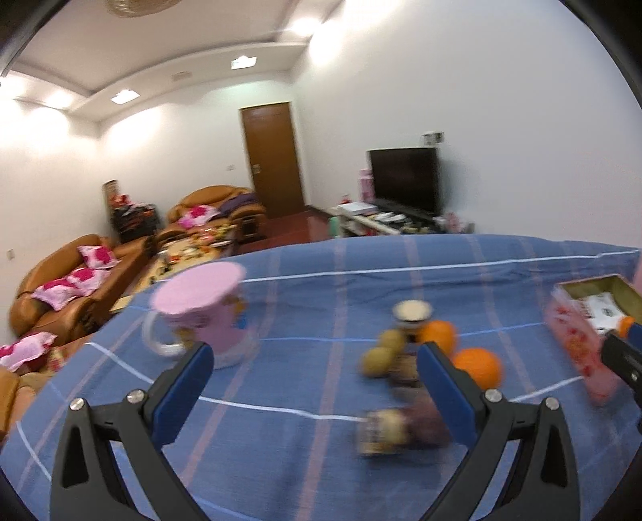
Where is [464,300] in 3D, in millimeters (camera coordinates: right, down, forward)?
(175, 31, 246)

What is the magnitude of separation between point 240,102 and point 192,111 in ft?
2.736

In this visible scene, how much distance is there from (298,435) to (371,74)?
246.2 centimetres

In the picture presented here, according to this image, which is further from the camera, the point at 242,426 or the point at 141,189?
the point at 141,189

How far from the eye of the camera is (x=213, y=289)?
0.212 meters

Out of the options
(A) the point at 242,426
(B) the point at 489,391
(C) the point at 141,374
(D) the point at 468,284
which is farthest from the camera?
(D) the point at 468,284

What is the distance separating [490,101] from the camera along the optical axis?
806 mm

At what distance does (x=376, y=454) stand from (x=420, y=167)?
1.634 m

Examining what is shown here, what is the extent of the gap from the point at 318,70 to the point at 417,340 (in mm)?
3541

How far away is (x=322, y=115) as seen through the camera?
281.3 cm

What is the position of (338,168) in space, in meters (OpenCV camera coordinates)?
(0.316, -1.322, 2.884)

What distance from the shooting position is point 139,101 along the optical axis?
262.2 cm

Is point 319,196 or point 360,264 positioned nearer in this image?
point 360,264

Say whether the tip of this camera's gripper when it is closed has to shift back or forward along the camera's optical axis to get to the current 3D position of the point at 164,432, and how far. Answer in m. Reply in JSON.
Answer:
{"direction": "back", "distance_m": 0.075}

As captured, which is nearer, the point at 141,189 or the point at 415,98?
the point at 415,98

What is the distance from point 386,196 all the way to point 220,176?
117.11 inches

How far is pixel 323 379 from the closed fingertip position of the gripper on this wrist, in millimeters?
90

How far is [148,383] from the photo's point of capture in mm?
201

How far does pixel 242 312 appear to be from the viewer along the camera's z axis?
229mm

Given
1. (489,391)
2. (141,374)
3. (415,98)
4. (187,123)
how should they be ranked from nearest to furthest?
(489,391) < (141,374) < (415,98) < (187,123)

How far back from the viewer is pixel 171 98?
9.299ft

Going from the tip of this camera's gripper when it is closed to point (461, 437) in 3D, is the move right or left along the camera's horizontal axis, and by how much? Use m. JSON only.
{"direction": "right", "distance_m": 0.050}

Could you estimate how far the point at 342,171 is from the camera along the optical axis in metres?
2.806

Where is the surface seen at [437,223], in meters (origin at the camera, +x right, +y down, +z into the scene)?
(0.749, -0.306, 1.328)

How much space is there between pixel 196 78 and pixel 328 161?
271.2 cm

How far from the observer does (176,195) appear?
3.494 meters

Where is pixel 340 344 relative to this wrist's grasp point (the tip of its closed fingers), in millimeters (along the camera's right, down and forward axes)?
(27, 35, 106)
